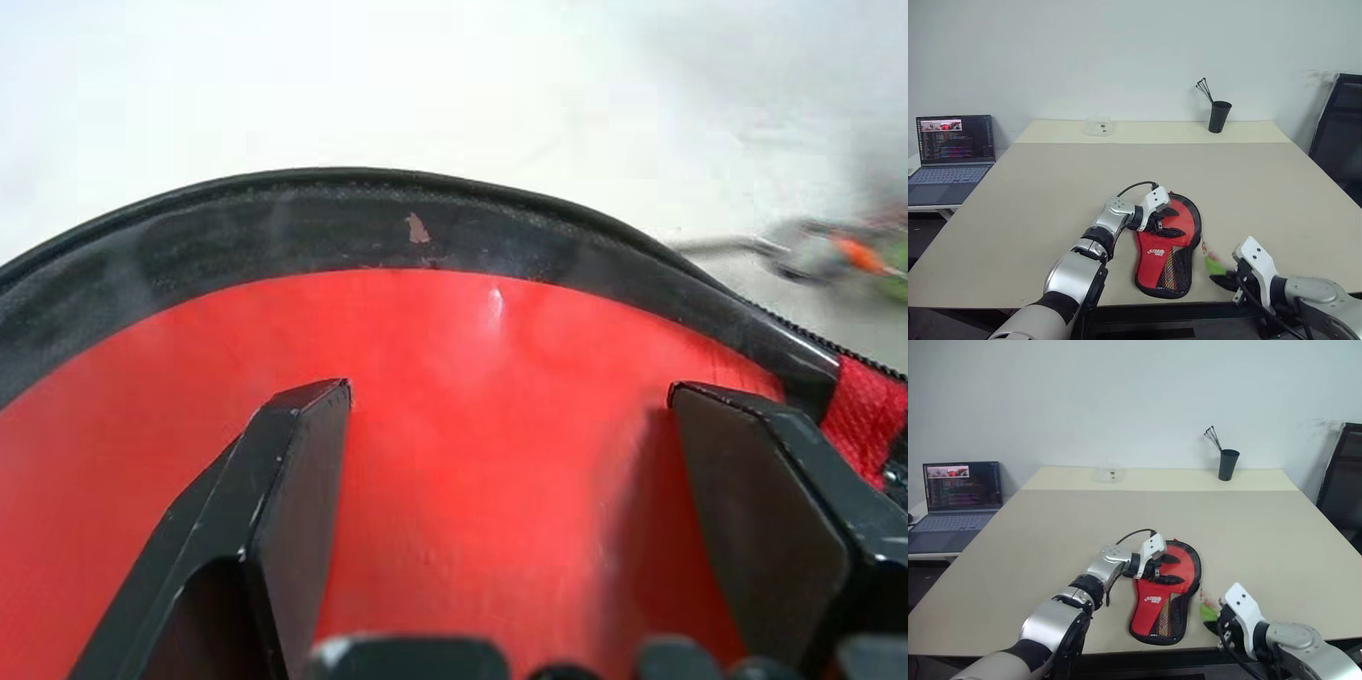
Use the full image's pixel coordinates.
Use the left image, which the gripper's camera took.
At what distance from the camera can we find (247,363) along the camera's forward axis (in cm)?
11.3

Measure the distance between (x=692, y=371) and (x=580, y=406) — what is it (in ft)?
0.07

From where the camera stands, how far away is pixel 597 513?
0.315ft

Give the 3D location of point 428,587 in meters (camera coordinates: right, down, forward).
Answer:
(-0.004, 0.039, 0.091)

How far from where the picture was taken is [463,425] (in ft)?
0.35

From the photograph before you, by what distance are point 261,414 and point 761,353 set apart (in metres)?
0.09

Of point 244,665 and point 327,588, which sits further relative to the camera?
point 327,588

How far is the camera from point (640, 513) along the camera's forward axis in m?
0.10

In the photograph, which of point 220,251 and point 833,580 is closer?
point 833,580

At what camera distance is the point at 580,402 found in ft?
0.35

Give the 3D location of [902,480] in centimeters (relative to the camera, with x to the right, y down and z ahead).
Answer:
(7.2, 2.3, 9.2)

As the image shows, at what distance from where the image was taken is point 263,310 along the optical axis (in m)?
0.12

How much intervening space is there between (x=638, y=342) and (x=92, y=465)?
101 millimetres

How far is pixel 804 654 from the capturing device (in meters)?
0.06

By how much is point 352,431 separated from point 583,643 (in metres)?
0.05

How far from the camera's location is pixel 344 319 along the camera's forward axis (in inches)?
4.65

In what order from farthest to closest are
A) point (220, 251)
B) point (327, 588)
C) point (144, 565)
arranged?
point (220, 251), point (327, 588), point (144, 565)
